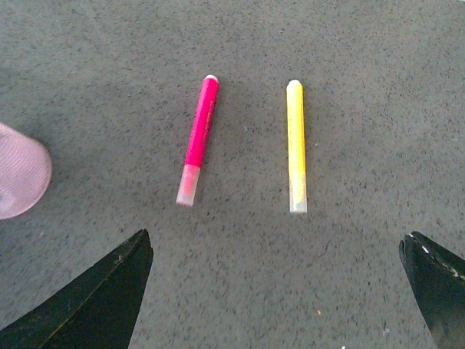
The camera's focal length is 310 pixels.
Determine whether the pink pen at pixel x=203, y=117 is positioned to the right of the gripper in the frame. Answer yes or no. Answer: no
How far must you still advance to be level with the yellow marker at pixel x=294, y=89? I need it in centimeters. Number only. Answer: 23.1
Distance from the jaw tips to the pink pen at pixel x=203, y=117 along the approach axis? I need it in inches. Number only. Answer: 8.1
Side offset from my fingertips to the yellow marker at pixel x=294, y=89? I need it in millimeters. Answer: 40 right
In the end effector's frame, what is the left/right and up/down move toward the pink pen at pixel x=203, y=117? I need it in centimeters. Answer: 5.0 left and 3.3 down
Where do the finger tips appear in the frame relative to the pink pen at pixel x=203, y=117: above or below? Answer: below
